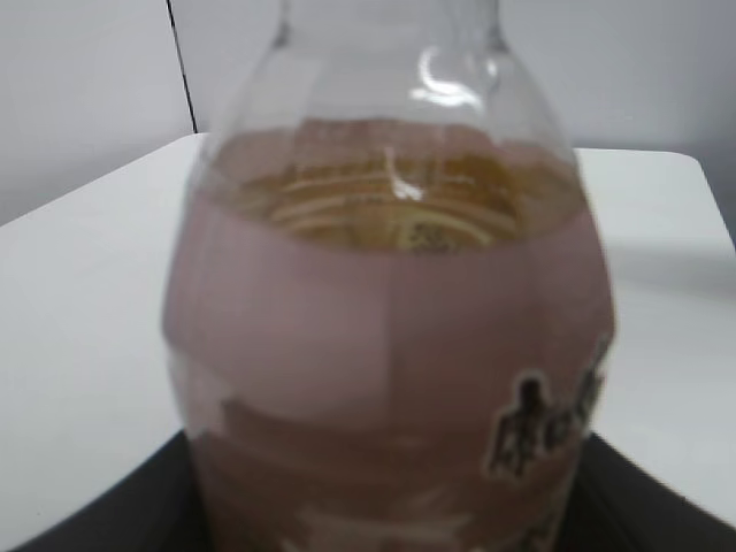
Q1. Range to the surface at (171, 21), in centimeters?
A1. roughly 69.1 centimeters

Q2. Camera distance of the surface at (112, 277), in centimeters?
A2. roughly 39.1 centimeters

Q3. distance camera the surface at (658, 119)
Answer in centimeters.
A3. roughly 51.9 centimeters

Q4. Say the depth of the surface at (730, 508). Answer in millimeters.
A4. roughly 207 millimeters

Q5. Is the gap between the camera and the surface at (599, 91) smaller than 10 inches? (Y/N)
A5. N

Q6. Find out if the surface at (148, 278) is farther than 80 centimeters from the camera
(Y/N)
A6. N

